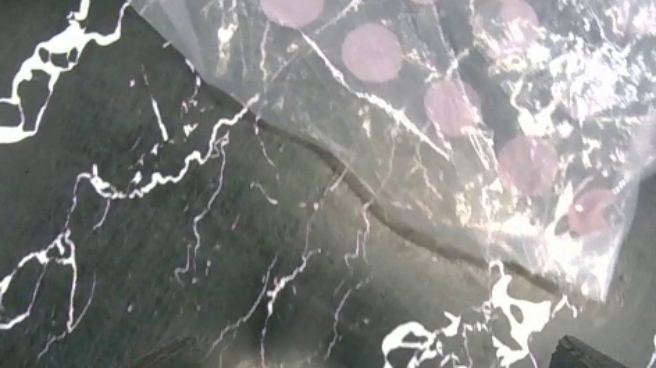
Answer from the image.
> How far is the bag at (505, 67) displaced sideways from the gripper fingers? Tell me briefly.
Around 6 centimeters to the right.
> By how much should the gripper move forward to bring its tips level with the bag? Tell me briefly.
About 15 centimeters along the axis.
